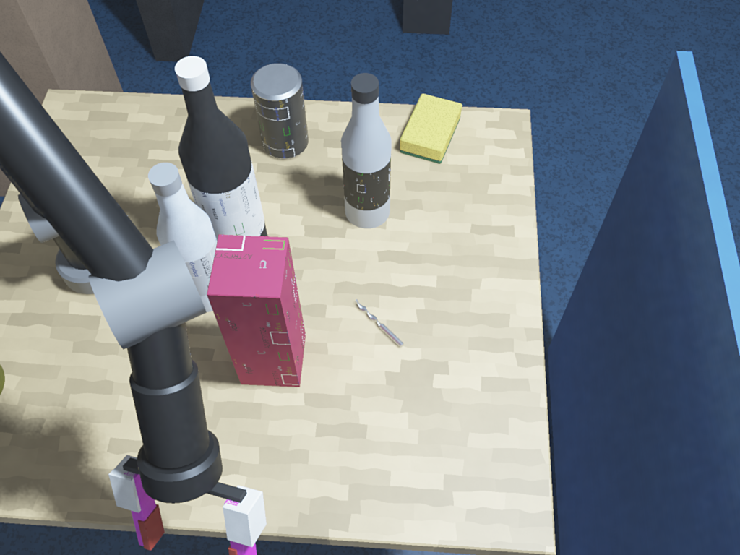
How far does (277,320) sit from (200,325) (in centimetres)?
21.9

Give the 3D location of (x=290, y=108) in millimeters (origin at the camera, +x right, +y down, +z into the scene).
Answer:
(-103, -219, 982)

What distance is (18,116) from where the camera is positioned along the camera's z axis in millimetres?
490

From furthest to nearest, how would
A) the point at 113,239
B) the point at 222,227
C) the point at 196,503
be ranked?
the point at 222,227, the point at 196,503, the point at 113,239

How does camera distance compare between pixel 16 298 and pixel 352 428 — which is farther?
pixel 16 298

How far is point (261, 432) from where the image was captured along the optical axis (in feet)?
2.803

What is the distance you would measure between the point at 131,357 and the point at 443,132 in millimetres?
617

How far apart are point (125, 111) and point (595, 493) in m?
0.988

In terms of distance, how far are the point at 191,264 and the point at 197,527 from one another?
282 mm

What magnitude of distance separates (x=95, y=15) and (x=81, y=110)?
150.7 cm

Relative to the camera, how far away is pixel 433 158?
3.446 feet

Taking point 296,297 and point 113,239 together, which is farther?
point 296,297

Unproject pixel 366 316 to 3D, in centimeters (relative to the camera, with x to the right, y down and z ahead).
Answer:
(-0.4, 4.8, 93.1)

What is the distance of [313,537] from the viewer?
2.608ft

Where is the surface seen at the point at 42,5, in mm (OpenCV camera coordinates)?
(-684, -569, 1581)

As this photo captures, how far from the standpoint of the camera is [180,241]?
811 mm

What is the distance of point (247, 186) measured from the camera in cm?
86.3

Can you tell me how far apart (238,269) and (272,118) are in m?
0.337

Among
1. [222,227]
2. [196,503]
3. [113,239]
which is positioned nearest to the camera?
[113,239]

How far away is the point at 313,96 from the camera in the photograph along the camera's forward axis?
87.74 inches

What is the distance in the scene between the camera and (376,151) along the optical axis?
0.878 meters

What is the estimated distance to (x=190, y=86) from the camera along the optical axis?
73.6 centimetres

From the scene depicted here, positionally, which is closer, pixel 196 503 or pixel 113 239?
pixel 113 239
